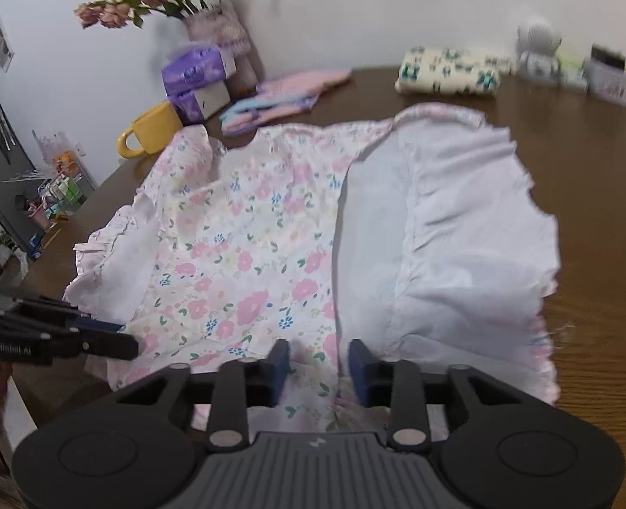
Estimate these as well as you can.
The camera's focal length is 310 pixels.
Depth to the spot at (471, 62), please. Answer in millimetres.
Roughly 367 millimetres.
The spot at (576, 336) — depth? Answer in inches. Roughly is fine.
Roughly 5 inches.
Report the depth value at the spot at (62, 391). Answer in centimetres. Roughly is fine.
Roughly 20 centimetres.
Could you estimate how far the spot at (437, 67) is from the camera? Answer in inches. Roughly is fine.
Roughly 15 inches.
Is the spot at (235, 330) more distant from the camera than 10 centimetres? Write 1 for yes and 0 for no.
1
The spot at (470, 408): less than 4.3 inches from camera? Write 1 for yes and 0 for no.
1
